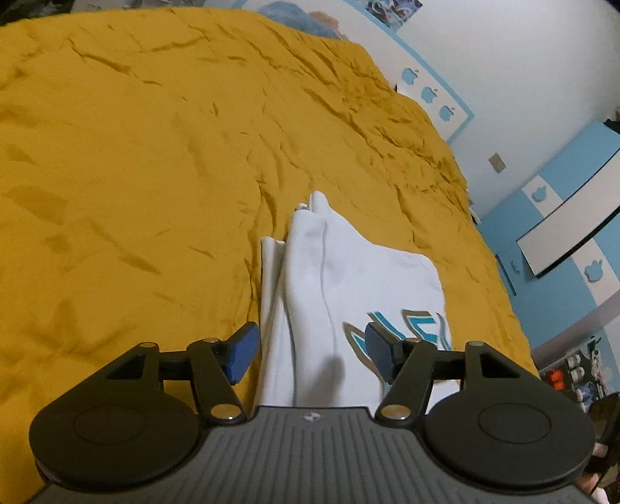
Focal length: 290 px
wrinkled bedspread in view:
Yes.
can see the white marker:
No.
shirt (x, y):
[340, 286]
point [77, 254] depth estimate:
5.2 in.
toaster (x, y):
Toaster not found.
more distant of point [199, 131] / point [120, 314]:
Point [199, 131].
